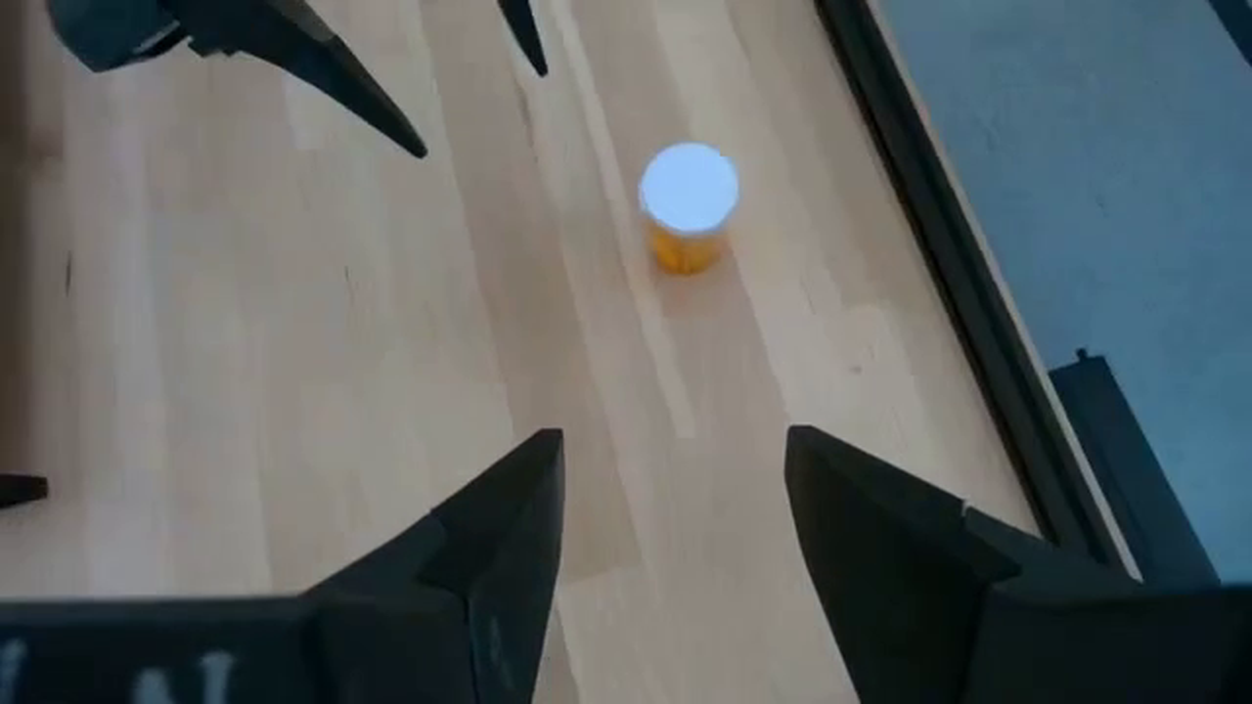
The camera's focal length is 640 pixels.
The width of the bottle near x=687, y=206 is 4.3 cm.
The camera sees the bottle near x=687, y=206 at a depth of 29.4 cm.
